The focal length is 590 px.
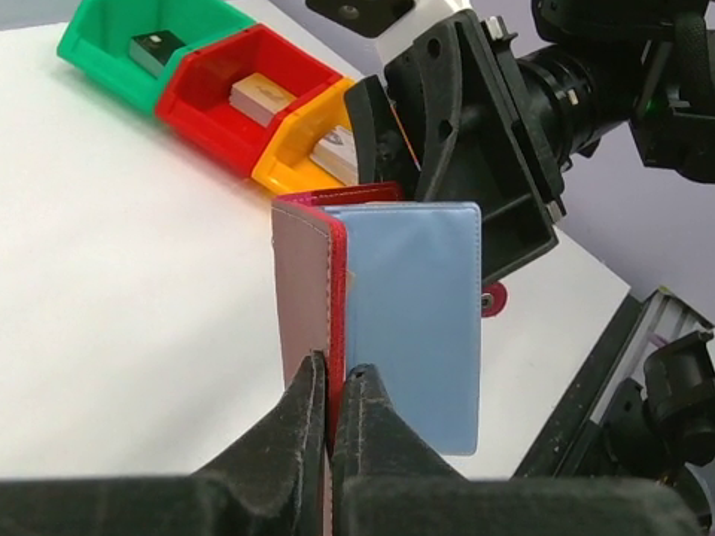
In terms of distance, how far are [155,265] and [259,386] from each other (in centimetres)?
14.5

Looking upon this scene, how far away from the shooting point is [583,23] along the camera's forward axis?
0.257m

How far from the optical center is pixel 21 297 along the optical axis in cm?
45.2

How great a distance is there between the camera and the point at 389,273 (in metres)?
0.143

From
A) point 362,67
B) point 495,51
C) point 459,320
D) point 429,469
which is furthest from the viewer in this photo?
point 362,67

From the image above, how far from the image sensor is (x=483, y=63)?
227mm

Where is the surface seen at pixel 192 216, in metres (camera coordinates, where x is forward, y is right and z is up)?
(0.572, -0.159, 0.049)

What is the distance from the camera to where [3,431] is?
383mm

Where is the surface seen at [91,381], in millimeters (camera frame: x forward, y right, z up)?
(426, -194, -84)

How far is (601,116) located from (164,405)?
1.145 feet

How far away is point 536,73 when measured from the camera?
0.263 meters

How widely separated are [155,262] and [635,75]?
1.318ft

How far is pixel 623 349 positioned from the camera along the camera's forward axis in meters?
0.677

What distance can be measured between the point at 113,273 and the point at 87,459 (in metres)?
0.166

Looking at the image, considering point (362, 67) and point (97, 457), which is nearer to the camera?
point (97, 457)

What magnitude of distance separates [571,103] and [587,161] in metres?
0.544

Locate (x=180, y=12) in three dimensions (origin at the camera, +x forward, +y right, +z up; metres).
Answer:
(0.726, -0.213, 0.307)

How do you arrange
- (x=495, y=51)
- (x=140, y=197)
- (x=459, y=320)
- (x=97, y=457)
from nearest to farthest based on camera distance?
(x=459, y=320), (x=495, y=51), (x=97, y=457), (x=140, y=197)

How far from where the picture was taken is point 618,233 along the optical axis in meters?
0.779

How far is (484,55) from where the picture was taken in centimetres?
22.8

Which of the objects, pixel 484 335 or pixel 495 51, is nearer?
pixel 495 51

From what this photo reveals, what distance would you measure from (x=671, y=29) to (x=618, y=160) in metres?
0.532

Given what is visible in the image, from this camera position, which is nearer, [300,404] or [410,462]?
[410,462]
